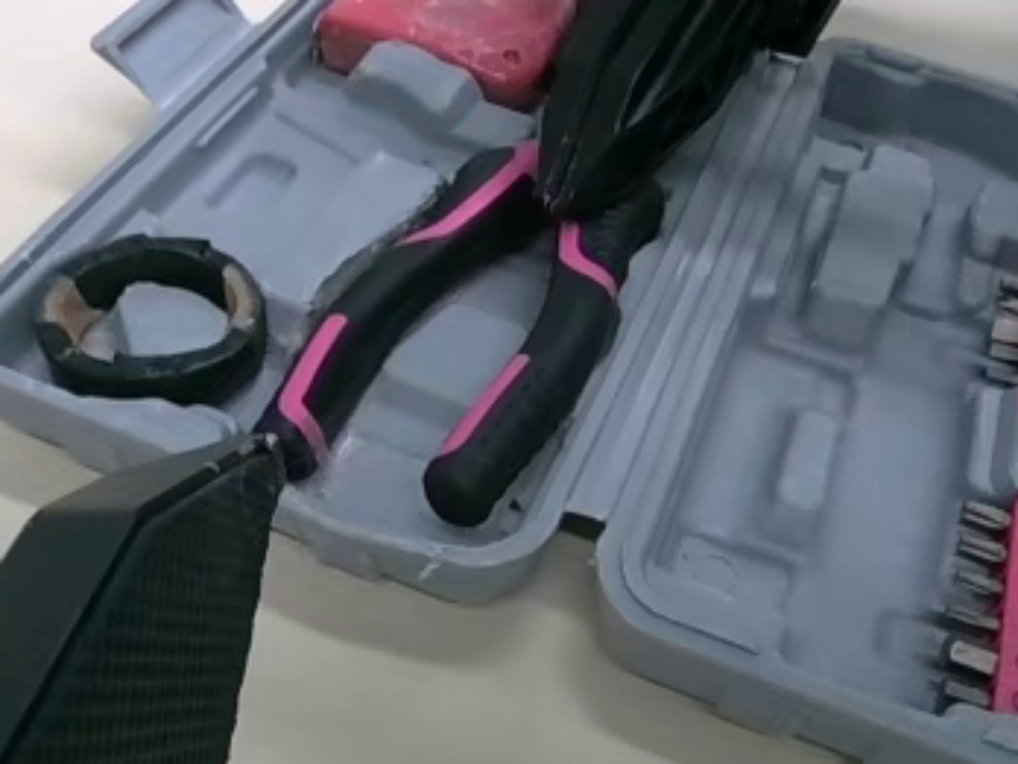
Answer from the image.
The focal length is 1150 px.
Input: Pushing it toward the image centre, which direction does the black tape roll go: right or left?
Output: right
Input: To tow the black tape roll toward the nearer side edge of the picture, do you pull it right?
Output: no
